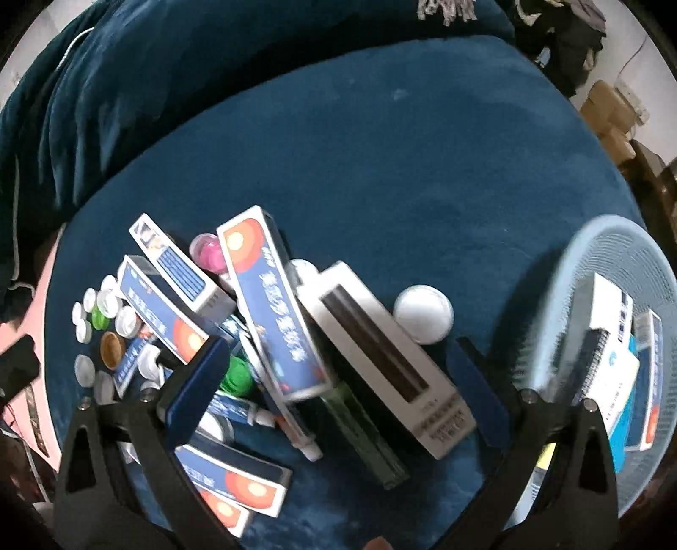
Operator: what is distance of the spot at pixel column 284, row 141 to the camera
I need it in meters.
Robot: Roughly 0.264 meters
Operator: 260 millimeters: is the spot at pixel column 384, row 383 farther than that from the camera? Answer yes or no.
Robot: No
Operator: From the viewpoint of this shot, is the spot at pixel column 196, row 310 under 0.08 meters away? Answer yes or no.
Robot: No
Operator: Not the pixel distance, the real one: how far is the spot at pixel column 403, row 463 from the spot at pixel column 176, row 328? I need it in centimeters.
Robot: Roughly 19.1 centimeters
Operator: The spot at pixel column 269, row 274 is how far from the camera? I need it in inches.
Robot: Roughly 6.4 inches
